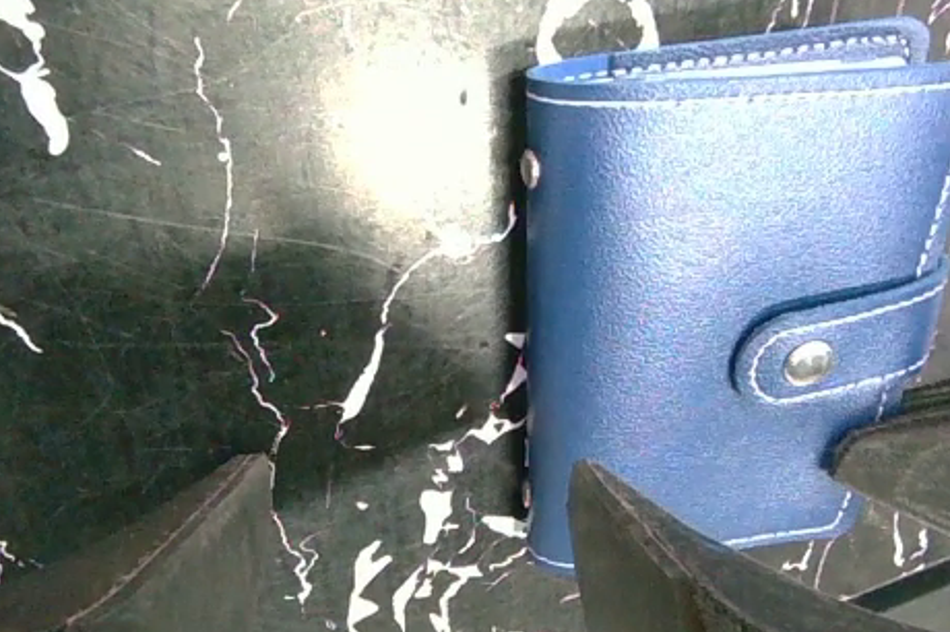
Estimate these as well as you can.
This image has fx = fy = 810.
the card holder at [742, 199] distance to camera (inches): 5
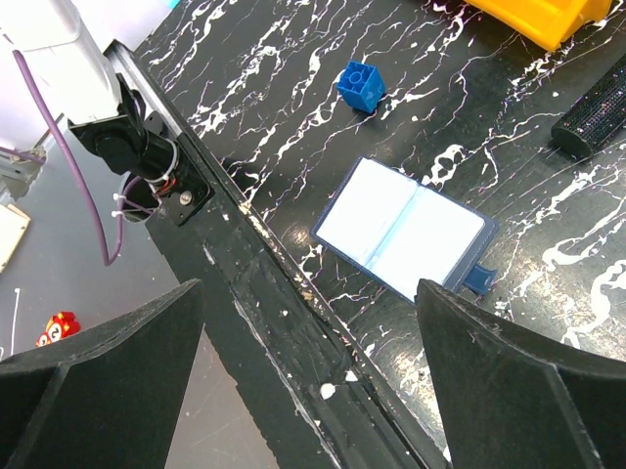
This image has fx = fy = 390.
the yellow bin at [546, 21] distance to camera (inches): 13
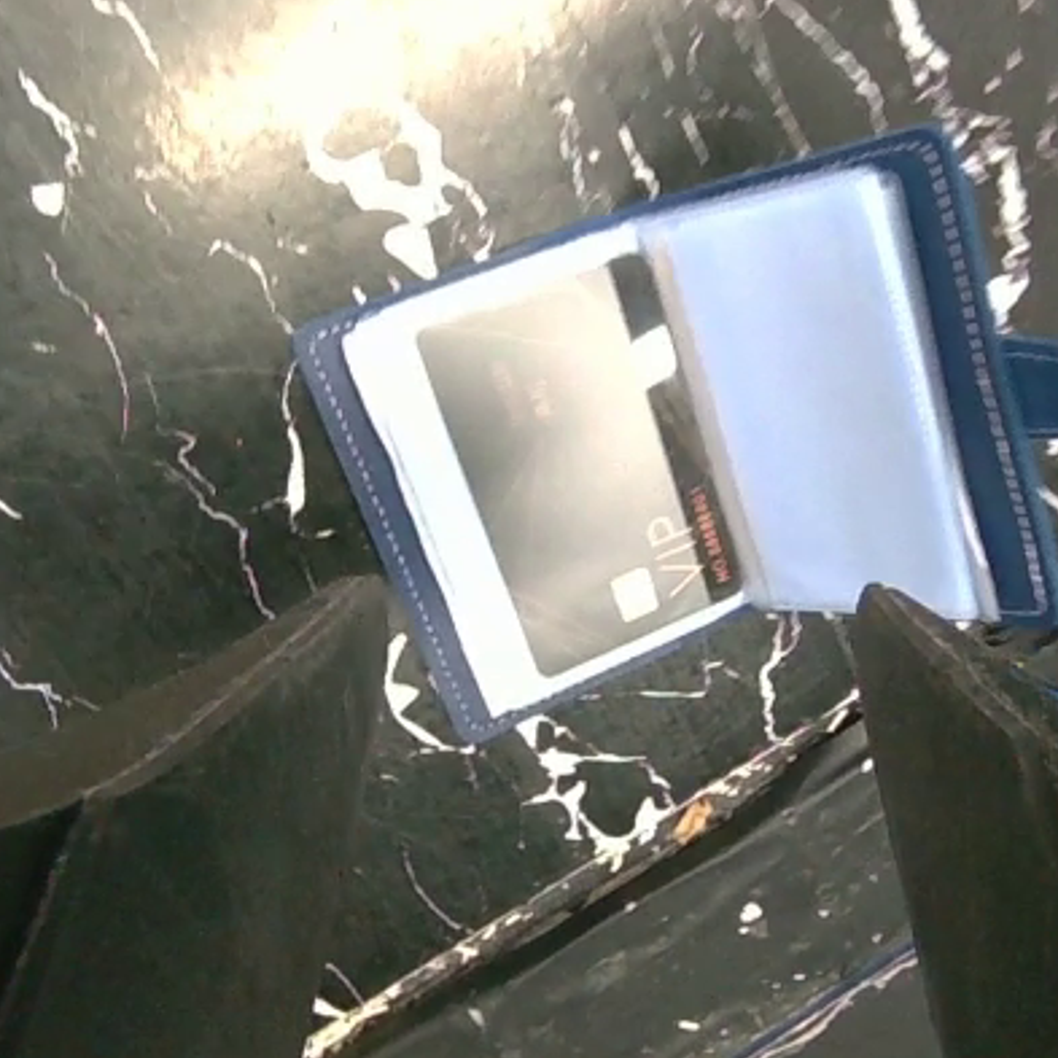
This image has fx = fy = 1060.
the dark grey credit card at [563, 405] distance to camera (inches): 9
